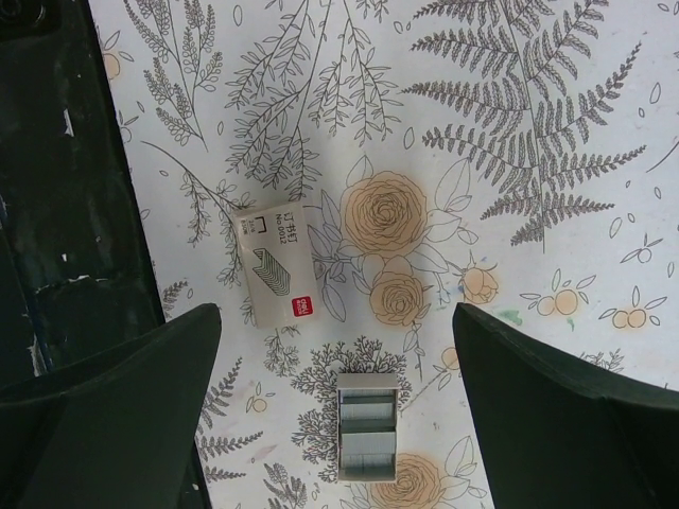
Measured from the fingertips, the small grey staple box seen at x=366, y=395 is 7 cm away.
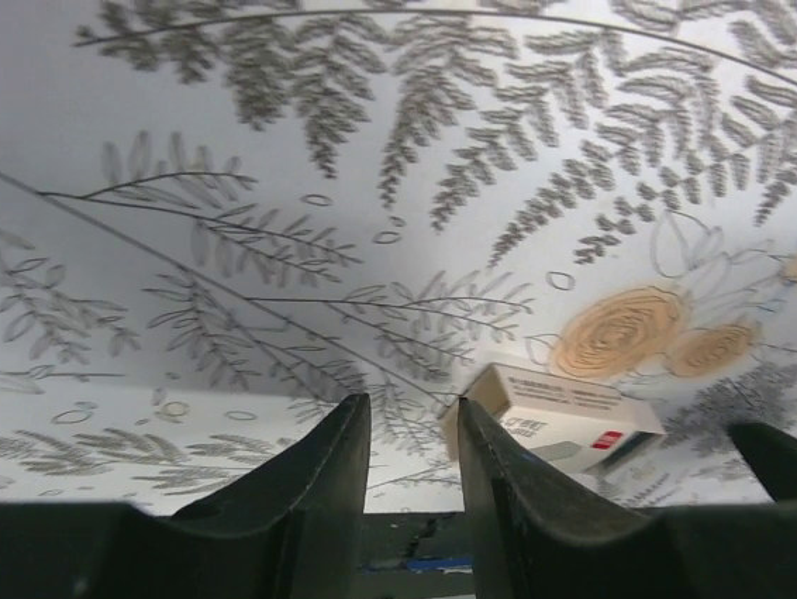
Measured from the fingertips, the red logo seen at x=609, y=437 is 7 cm away.
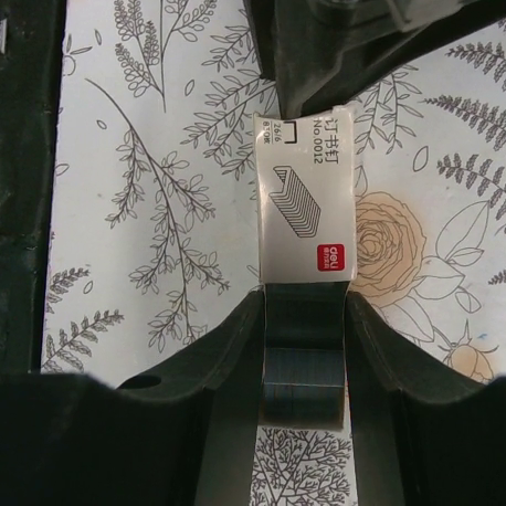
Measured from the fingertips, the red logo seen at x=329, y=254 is 2 cm away.
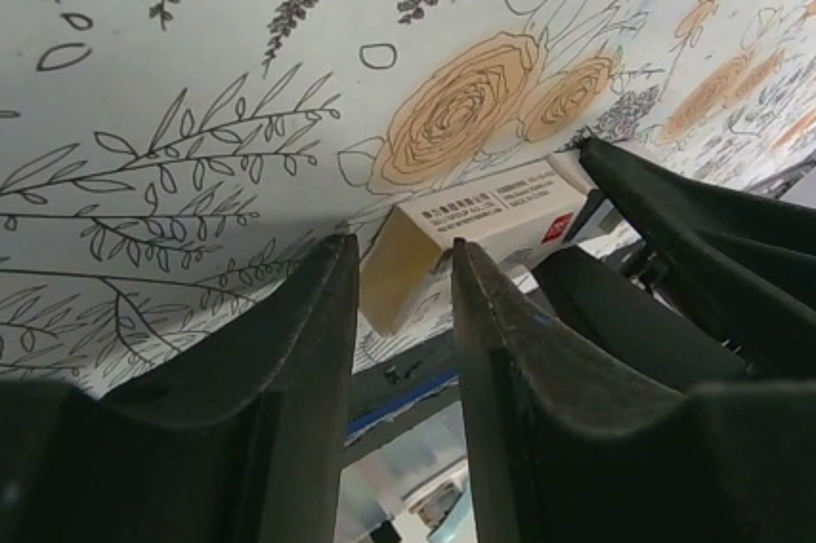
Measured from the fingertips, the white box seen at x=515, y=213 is 3 cm away.
